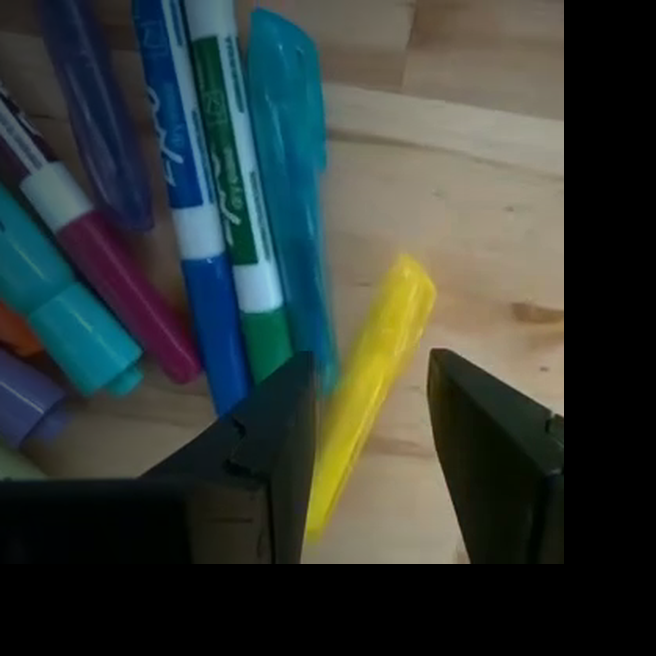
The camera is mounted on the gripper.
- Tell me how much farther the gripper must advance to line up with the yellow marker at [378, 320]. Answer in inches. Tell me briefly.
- Around 0.7 inches to go.
